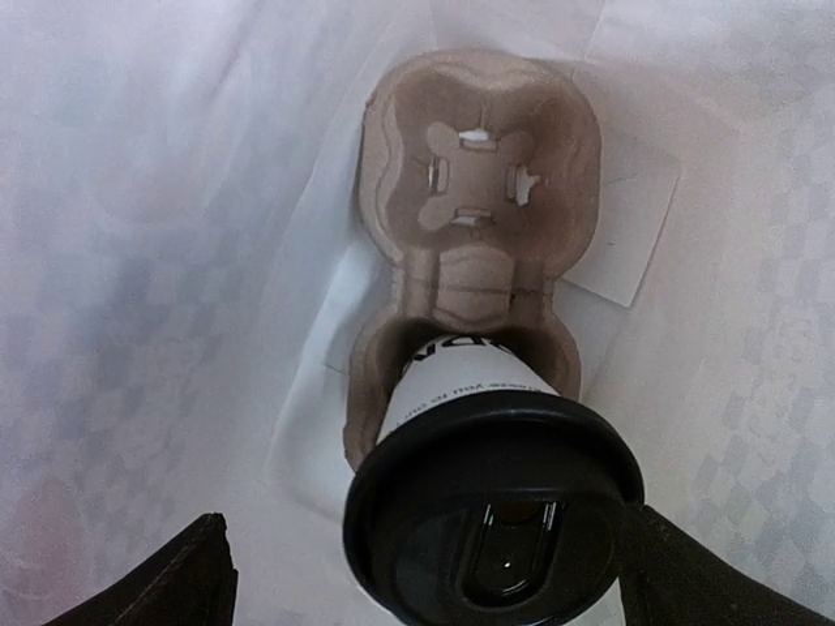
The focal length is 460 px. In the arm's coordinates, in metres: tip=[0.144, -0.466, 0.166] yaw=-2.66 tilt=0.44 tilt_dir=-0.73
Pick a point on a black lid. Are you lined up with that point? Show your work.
Black lid: at (514, 548)
Going straight down, the gripper lands at: (468, 394)
Error right in the picture ≈ 0.020 m
Error up in the picture ≈ -0.008 m
Picture right, in the arm's axes = (cos(yaw), sin(yaw)) = (cos(-2.66), sin(-2.66)) = (-0.886, -0.463)
Picture up, in the arm's axes = (-sin(yaw), cos(yaw)) = (0.463, -0.886)
Move = error right × picture right + error up × picture up = 0.020 × (-0.886, -0.463) + (-0.008) × (0.463, -0.886) = (-0.021, -0.002) m
New position = tip + move = (0.144, -0.466) + (-0.021, -0.002) = (0.123, -0.468) m
Distance to move = √((-0.021)² + (-0.002)²) = 0.021 m
Lined up (within 0.02 m)? 0.021 ≥ 0.02, so no
